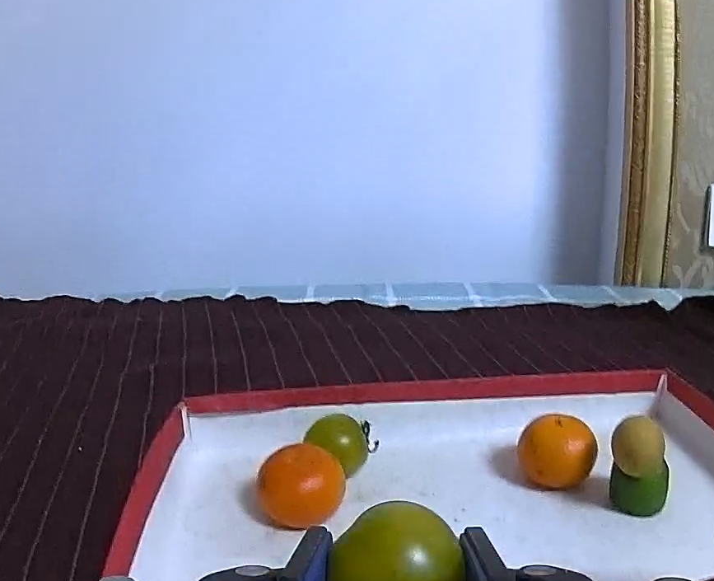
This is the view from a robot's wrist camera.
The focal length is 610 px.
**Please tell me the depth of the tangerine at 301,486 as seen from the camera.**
The tangerine at 301,486 has a depth from the camera of 27.4 cm.

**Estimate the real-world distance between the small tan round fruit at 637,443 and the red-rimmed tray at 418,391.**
The small tan round fruit at 637,443 and the red-rimmed tray at 418,391 sit about 13.7 cm from each other.

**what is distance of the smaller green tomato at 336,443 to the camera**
From where the picture was taken, the smaller green tomato at 336,443 is about 31.2 cm away.

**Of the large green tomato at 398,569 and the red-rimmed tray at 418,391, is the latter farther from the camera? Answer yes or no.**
yes

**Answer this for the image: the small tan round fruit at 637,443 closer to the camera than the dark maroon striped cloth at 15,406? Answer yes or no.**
yes

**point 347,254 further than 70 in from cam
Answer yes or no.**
no

